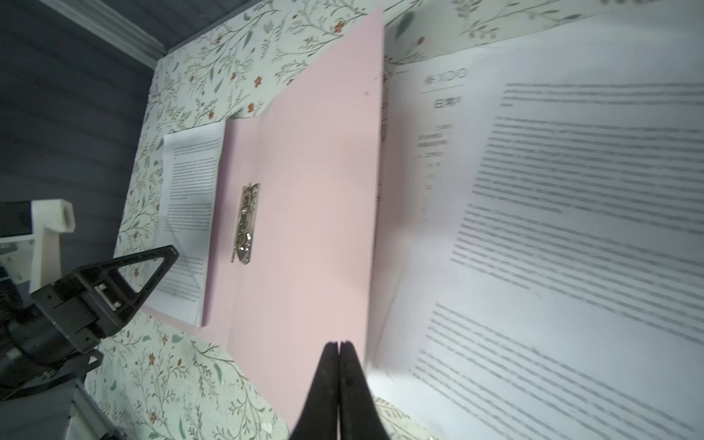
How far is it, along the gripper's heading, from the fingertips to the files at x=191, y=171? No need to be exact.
The approach-axis offset between the TCP and the files at x=191, y=171 is 364 mm.
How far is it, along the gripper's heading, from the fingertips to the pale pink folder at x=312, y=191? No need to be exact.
The approach-axis offset between the TCP and the pale pink folder at x=312, y=191 is 178 mm.
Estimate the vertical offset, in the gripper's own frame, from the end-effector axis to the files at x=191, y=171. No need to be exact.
In the tool frame, the vertical correction needed to align with the files at x=191, y=171 is 45 mm down.
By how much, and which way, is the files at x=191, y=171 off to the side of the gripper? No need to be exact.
The side offset from the fingertips to the files at x=191, y=171 works out to 257 mm to the left.
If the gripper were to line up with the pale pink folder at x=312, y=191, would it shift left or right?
To bring the tool in line with the pale pink folder at x=312, y=191, nudge it left.
